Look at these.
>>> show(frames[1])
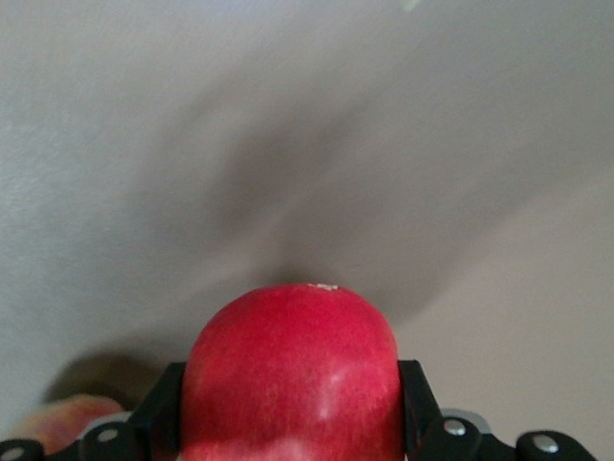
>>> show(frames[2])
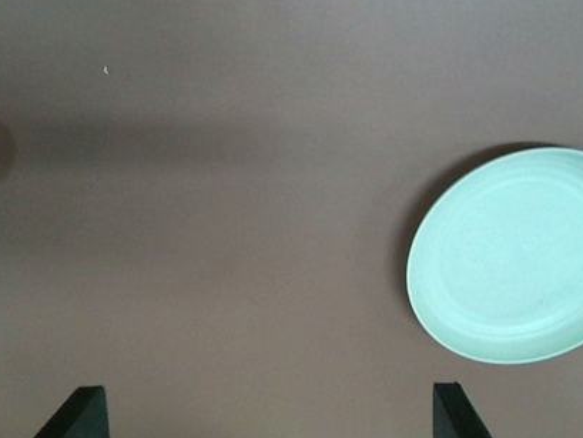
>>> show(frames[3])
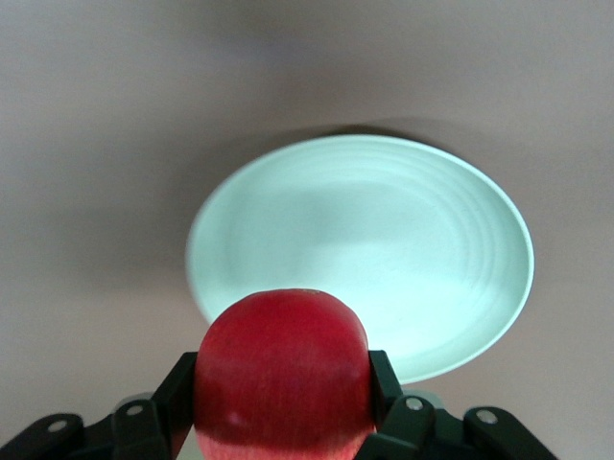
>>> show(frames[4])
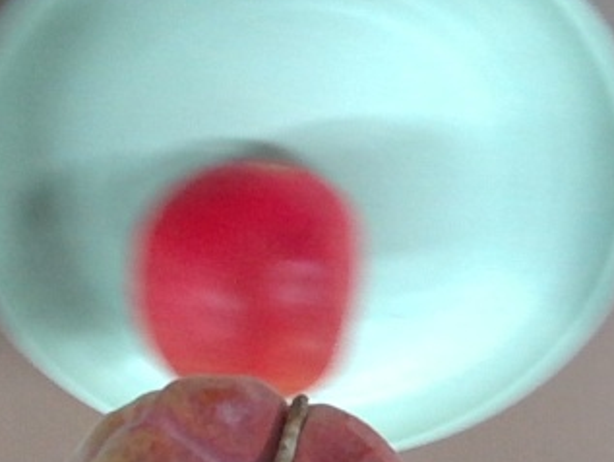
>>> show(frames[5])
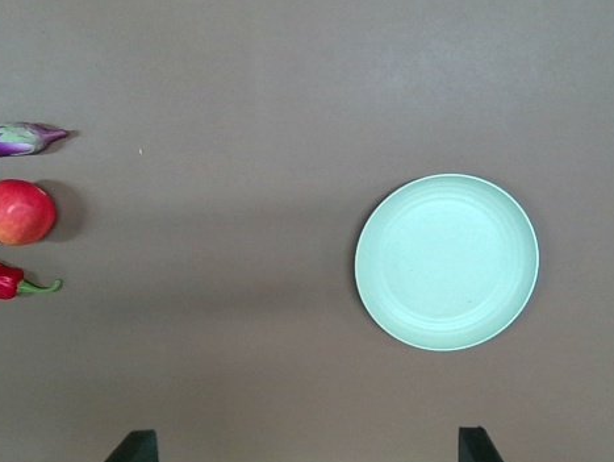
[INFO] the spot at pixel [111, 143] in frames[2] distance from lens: 46.9 centimeters
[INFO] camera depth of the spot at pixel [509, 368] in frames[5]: 65.7 centimeters
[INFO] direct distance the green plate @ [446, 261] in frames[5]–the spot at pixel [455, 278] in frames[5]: 2.6 centimeters
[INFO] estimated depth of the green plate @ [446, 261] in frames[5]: 63.1 centimeters
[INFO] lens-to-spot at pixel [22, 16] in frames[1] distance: 14.9 centimeters
